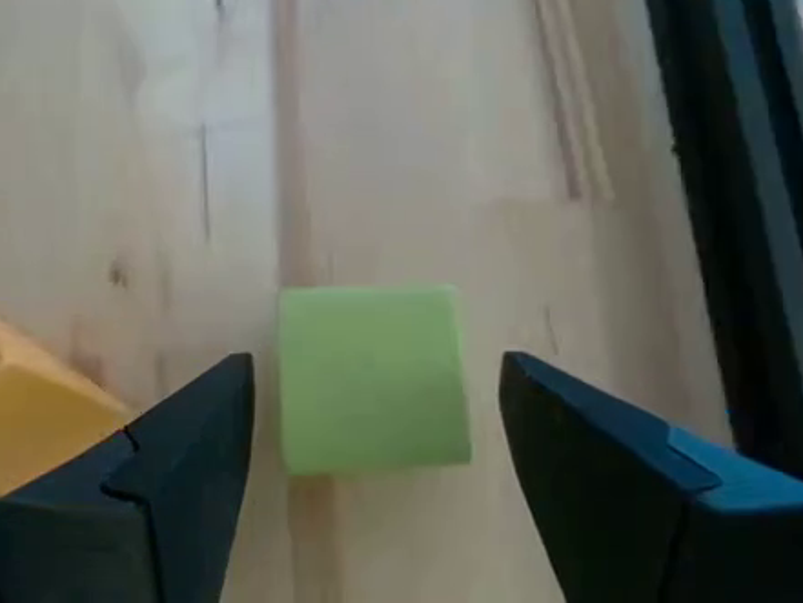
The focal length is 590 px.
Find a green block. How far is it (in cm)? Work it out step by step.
Pixel: (372, 356)
Edges: (280, 382), (462, 375)
Apparent size = sqrt((462 - 280)^2 + (382 - 375)^2) = 182 px
Physical size: about 3.0 cm
Depth = focal length * physical size / apparent size = 590 * 3.0 / 182 = 9.7 cm
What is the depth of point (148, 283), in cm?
12.7
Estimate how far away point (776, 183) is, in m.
0.124
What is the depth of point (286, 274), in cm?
13.0
